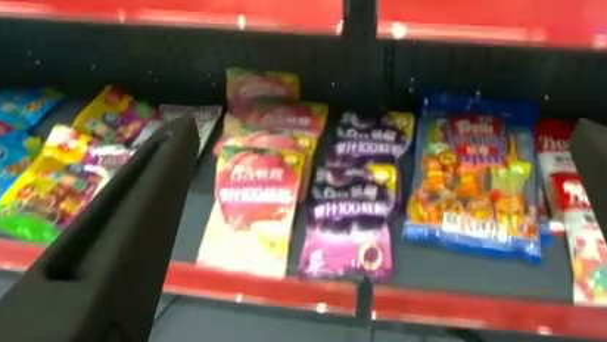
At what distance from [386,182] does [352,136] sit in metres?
0.088

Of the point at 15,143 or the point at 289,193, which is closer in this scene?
the point at 289,193

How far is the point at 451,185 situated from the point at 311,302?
21.8cm

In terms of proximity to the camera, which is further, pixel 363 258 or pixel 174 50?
pixel 174 50

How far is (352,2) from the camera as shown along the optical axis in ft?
0.814

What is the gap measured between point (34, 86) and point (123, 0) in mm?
636

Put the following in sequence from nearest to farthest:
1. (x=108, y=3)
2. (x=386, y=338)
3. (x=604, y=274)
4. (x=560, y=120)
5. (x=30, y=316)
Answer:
(x=30, y=316) → (x=108, y=3) → (x=604, y=274) → (x=560, y=120) → (x=386, y=338)

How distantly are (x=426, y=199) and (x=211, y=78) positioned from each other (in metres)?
0.373

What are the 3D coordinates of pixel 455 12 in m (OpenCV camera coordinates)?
(0.076, -0.079, 0.231)

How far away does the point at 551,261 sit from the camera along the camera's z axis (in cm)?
53.4

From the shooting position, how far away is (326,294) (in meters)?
0.564

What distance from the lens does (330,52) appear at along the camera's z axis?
25.82 inches

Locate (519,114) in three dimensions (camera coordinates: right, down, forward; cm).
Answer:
(29.5, -7.7, 62.7)

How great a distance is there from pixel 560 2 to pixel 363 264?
0.387 metres

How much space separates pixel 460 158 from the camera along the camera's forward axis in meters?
0.591

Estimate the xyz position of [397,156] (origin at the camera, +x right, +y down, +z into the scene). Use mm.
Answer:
(125, -18, 622)

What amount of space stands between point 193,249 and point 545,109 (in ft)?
1.692

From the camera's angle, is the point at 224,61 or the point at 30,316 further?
the point at 224,61

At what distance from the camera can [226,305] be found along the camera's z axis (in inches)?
37.26

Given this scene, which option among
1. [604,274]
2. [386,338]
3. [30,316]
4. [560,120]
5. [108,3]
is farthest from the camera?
[386,338]

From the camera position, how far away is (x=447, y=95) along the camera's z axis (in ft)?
2.137

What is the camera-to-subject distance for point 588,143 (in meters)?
0.110

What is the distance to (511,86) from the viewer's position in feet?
2.090
